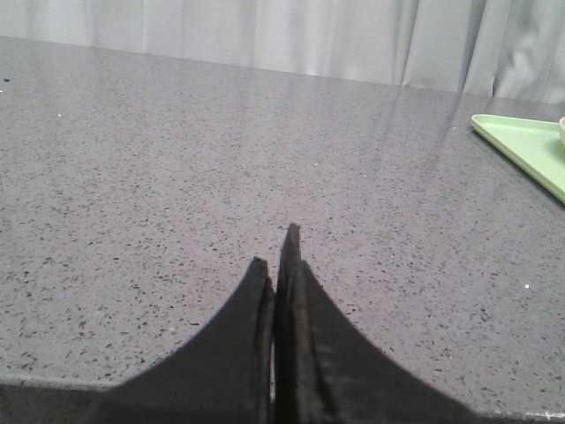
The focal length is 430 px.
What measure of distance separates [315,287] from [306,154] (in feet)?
1.054

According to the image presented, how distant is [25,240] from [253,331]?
0.218 meters

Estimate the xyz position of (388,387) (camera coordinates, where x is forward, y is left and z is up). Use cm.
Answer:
(6.3, -1.5, -2.8)

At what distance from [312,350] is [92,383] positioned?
0.445 feet

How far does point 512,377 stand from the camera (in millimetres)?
199

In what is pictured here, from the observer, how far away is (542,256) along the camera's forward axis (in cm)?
29.7

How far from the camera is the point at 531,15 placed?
0.717m

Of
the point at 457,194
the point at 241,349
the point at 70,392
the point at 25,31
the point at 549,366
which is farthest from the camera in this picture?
the point at 25,31

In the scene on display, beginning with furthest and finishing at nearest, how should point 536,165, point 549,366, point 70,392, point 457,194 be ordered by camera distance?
point 536,165 → point 457,194 → point 549,366 → point 70,392

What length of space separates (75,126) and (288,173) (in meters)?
0.205

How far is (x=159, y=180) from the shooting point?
0.329m

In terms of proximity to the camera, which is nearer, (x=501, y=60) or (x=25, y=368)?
(x=25, y=368)

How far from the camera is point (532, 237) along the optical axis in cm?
31.9

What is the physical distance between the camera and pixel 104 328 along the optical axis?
0.646ft

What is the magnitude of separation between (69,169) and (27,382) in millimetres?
194

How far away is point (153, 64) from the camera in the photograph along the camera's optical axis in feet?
2.195

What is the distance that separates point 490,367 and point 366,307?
2.44 inches

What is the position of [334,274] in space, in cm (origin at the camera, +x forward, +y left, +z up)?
(25.2, -3.0, -4.8)

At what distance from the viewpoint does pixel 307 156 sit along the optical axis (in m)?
0.408

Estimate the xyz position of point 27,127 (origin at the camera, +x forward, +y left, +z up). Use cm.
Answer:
(39.1, 22.9, 5.8)

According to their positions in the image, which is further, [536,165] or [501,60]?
[501,60]

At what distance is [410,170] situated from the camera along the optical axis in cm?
40.9

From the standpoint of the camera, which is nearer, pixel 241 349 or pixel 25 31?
pixel 241 349
